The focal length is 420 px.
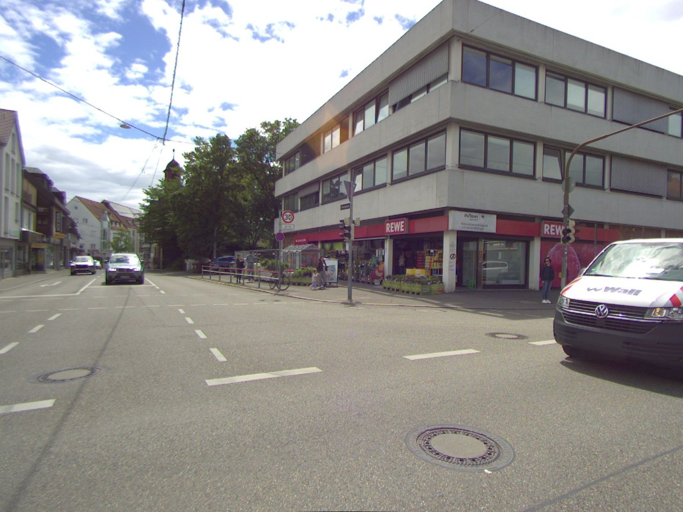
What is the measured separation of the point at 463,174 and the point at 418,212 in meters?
3.18

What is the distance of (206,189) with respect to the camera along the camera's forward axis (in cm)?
4281

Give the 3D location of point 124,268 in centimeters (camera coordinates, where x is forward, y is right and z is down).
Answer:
(2276, -1161, 62)

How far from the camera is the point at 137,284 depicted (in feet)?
69.8

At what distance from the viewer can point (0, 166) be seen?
2604 cm

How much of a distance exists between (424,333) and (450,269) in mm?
10827

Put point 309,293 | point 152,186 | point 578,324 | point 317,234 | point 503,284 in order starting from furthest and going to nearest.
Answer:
point 152,186 → point 317,234 → point 503,284 → point 309,293 → point 578,324

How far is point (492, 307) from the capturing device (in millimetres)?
13303

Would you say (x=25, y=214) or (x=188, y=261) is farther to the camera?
(x=188, y=261)

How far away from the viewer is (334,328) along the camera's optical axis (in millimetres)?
8931

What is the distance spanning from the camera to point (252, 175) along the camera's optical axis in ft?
155

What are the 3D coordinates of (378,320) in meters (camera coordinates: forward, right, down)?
(10.12, 0.90, 1.49)

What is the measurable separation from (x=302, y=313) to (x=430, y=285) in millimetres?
8783

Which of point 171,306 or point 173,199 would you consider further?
point 173,199

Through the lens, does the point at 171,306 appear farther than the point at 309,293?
No

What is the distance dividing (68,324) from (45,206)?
39.3 meters

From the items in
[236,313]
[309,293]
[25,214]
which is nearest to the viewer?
[236,313]

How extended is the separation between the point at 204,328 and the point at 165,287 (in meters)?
11.3

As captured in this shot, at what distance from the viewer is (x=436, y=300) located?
14.7 meters

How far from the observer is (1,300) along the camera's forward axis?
13272 mm

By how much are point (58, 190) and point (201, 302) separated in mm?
47614

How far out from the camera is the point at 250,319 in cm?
997

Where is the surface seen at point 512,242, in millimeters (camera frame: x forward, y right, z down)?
(23153, 9492, -723)
